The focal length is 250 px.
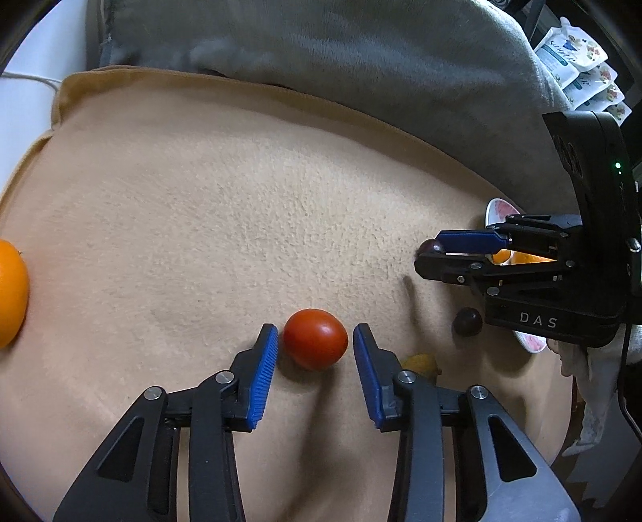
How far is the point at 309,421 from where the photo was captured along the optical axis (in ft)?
0.386

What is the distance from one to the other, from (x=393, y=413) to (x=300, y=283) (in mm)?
96

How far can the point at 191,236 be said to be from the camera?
133mm

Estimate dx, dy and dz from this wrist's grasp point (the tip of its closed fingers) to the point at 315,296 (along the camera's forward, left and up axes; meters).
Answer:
(0.015, 0.000, 0.017)

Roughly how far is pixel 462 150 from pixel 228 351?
27.8 cm

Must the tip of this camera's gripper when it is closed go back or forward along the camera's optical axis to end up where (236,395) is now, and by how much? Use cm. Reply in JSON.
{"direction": "back", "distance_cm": 6.0}

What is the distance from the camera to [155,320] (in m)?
0.111

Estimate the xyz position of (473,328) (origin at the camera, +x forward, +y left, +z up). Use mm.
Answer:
(159, -123, -49)

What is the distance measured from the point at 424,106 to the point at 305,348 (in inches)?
8.39

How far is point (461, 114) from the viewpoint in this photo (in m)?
0.166

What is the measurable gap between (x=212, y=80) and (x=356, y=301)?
22.9cm

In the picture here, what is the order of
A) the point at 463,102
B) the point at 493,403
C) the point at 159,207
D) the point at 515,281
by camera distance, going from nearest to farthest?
the point at 493,403 → the point at 515,281 → the point at 159,207 → the point at 463,102

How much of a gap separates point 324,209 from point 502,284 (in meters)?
0.124

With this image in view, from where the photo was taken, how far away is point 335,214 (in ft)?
0.558

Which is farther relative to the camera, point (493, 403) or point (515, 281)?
point (515, 281)

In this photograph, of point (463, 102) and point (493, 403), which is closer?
point (493, 403)

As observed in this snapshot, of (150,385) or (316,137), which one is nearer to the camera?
(150,385)

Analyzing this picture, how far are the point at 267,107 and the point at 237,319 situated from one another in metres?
0.181

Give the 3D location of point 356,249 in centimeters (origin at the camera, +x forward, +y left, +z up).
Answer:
(16.6, -2.8, 1.1)

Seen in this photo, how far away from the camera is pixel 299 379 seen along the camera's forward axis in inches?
4.93

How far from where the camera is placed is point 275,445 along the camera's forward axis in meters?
0.107

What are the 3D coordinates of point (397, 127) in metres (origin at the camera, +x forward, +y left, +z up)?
(0.202, -0.079, 0.134)

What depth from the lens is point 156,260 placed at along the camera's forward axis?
12.1 cm

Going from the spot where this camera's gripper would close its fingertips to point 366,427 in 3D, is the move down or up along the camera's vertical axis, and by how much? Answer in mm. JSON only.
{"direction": "down", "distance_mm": 63}

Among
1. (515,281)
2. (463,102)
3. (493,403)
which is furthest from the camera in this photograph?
(463,102)

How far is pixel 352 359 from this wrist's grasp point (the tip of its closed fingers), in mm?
31

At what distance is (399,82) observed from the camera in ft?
0.496
